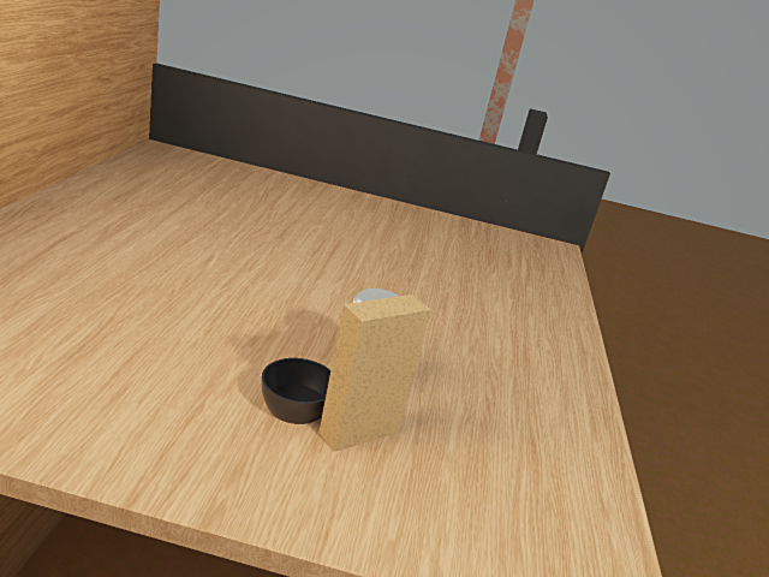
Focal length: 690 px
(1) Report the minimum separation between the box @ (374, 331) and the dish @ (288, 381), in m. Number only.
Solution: 0.008
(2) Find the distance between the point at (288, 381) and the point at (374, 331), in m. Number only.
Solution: 0.190
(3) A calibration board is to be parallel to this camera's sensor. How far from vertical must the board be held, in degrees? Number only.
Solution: 26
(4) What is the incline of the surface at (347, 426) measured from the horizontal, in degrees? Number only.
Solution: 90
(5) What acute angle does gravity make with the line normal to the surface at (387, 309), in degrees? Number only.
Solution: 1
